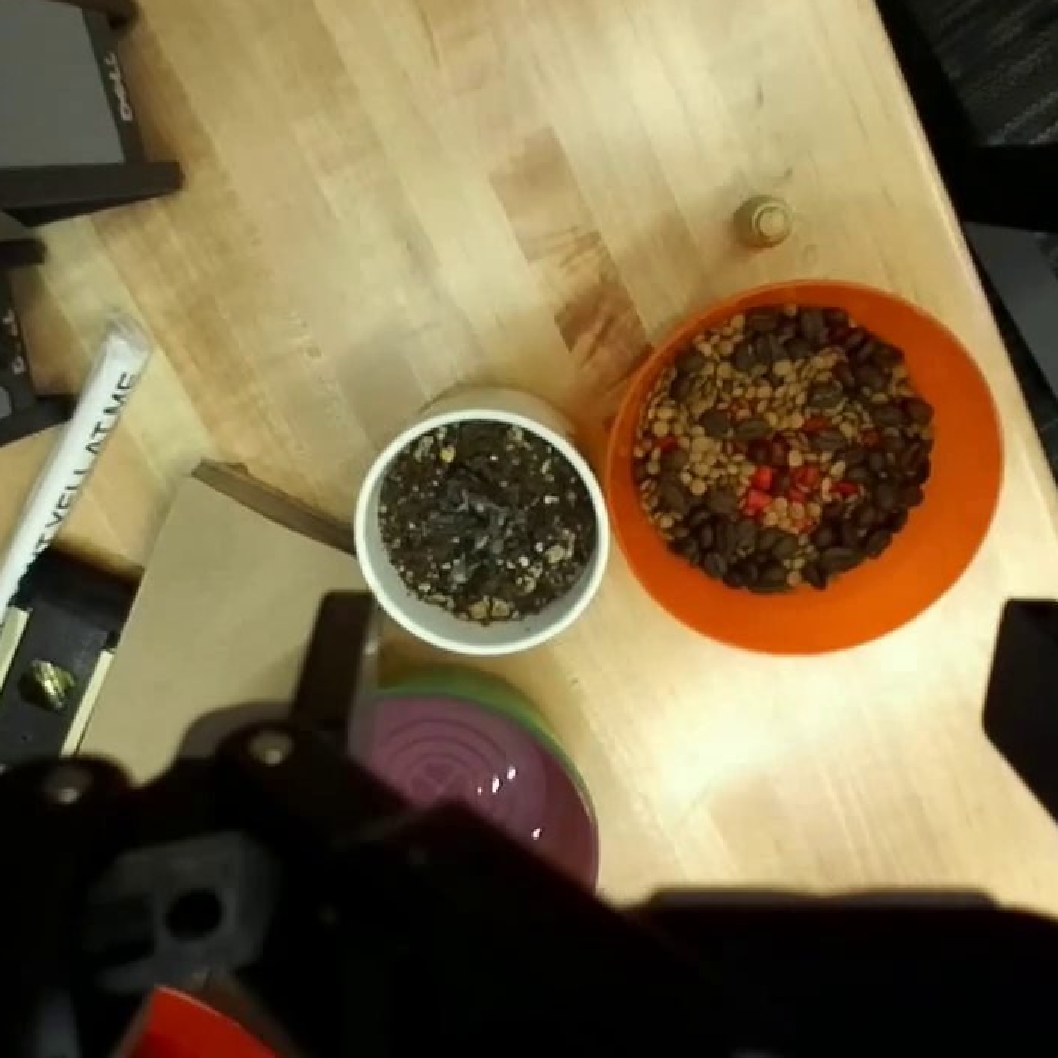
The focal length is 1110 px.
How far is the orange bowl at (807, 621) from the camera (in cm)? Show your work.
Actual span ≈ 12.3 cm
Edges: (768, 287), (840, 649)
Span in the image = √((840 - 768)² + (649 - 287)²) = 369 px
Distance = focal length × actual span / span in the image = 1110 × 12.3 / 369 = 37.0 cm
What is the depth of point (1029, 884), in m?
0.429
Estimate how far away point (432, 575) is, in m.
0.378
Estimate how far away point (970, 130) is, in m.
1.313
